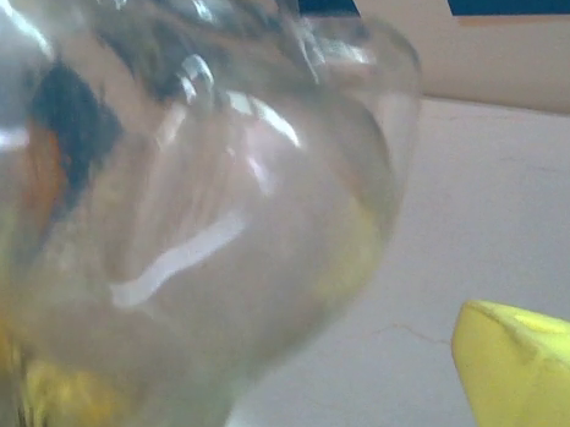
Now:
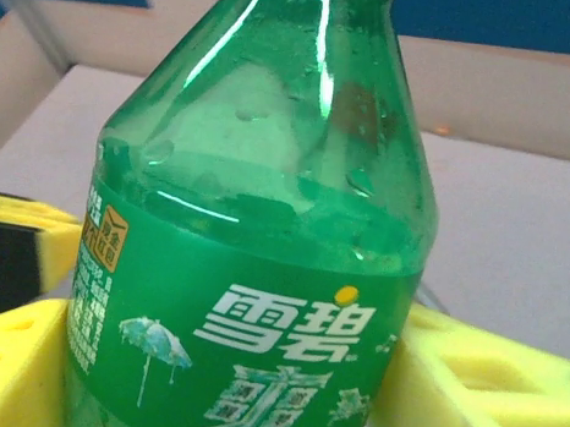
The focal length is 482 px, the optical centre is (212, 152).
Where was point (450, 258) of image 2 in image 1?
out of view
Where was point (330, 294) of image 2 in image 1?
moved
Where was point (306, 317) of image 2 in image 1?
moved
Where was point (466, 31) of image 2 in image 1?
out of view
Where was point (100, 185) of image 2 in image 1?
moved
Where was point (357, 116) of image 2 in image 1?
moved
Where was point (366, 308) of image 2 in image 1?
moved
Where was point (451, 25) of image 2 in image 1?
out of view
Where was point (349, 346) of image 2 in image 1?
moved
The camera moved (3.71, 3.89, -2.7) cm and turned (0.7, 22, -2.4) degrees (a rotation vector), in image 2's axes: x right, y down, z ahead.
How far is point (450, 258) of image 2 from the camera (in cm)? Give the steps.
Match in image 1: out of view, so can't triangulate
Estimated depth ~ 48.6 cm
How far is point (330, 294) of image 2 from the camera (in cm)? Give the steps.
Match in image 1: it moved, so can't triangulate
Estimated depth ~ 6.3 cm
